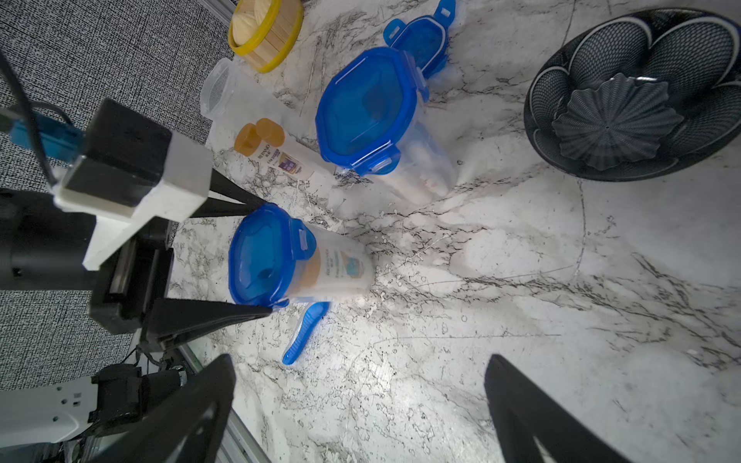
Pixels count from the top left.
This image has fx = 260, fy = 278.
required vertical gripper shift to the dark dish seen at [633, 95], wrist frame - 81 mm up
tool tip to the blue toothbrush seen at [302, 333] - 281 mm
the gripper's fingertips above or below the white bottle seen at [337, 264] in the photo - below
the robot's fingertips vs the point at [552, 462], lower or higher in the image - higher
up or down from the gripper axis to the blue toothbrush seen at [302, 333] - down
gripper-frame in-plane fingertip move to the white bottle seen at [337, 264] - 26 mm left / 62 mm down
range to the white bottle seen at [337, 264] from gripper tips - 167 mm
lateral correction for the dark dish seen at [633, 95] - 214 mm right
